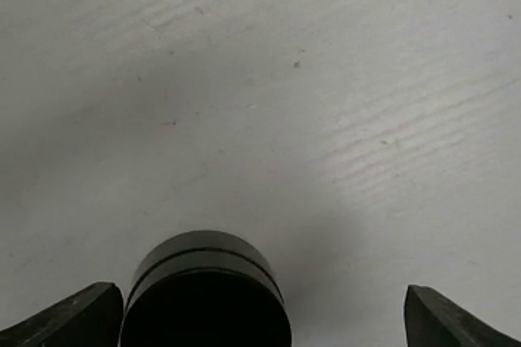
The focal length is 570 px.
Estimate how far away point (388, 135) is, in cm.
17.0
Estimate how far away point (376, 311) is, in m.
0.187
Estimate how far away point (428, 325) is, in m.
0.124
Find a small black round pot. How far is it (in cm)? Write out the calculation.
Pixel: (206, 343)
Edge pixels: (124, 324), (289, 324)
Span in the image = 289 - 124 = 165 px
Actual span ≈ 4.2 cm
Distance = focal length · actual span / span in the image = 570 · 4.2 / 165 = 14.5 cm
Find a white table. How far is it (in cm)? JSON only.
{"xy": [481, 54], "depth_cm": 16.6}
